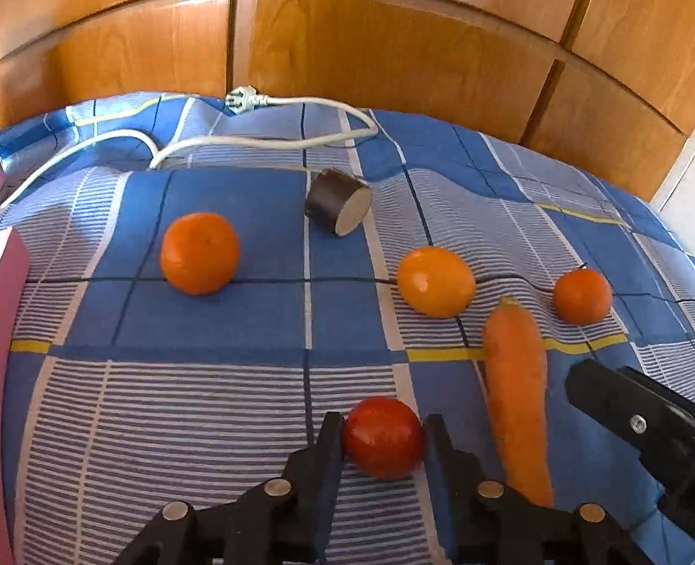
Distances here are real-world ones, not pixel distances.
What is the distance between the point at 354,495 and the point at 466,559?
57mm

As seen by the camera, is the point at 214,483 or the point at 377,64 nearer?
the point at 214,483

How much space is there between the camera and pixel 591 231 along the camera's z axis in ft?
0.898

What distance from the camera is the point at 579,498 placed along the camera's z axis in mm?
102

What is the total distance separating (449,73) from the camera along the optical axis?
1.133 ft

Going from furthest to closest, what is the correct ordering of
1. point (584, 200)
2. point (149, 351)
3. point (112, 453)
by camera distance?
point (584, 200), point (149, 351), point (112, 453)

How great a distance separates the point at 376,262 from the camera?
0.631 ft

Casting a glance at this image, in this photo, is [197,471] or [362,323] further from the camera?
[362,323]

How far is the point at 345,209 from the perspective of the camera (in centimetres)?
18.8

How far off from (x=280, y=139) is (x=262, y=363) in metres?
0.205

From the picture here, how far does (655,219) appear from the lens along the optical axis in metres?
0.379

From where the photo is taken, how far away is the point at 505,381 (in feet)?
0.410

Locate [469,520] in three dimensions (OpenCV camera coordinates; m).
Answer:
(0.027, 0.054, 0.060)

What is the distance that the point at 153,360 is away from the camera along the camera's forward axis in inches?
5.12

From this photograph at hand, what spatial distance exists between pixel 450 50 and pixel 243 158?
27.8 centimetres

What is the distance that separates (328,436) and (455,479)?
1.63 inches

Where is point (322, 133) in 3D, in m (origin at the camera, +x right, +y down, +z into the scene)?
(-0.024, -0.134, 0.285)

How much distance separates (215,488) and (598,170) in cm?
64.3

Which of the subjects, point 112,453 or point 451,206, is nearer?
point 112,453

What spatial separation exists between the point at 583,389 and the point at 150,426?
16.6 centimetres

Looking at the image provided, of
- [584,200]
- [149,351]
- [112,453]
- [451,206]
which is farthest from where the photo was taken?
[584,200]

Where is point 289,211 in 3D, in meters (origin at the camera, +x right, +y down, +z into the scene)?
(-0.037, -0.045, 0.211)

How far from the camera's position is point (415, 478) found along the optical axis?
0.360ft
